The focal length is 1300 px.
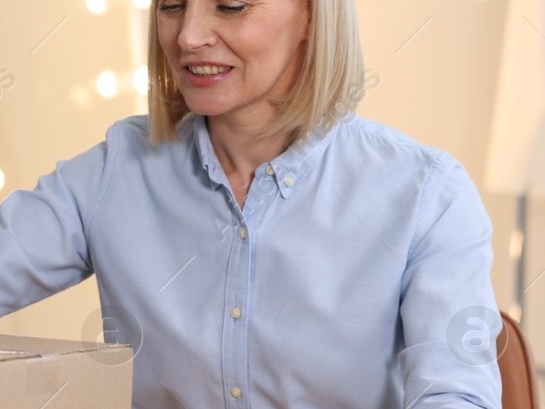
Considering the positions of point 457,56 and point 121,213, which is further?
point 457,56

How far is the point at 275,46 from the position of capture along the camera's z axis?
1.45 metres

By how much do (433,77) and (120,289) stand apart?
2.36 m

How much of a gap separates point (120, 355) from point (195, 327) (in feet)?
0.96

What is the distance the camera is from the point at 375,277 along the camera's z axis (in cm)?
143

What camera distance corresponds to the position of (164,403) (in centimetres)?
149

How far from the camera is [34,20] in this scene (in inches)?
129

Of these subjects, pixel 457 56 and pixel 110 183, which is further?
pixel 457 56

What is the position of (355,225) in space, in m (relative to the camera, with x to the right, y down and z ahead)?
(0.09, 0.02, 1.45)

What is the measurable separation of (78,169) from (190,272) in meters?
0.21

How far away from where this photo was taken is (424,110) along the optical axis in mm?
3768

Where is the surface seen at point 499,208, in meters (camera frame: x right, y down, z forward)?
(0.65, 0.01, 3.71)

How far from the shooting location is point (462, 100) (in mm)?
3693

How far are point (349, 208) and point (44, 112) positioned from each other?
6.46ft

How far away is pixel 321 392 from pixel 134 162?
363mm

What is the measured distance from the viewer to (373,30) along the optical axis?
3830 mm

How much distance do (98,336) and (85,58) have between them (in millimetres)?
799

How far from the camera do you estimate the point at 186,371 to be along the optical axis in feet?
4.79

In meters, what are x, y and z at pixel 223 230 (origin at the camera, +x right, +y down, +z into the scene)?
(-0.06, 0.03, 1.48)

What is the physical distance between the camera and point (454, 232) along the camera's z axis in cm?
145

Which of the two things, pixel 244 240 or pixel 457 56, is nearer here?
pixel 244 240
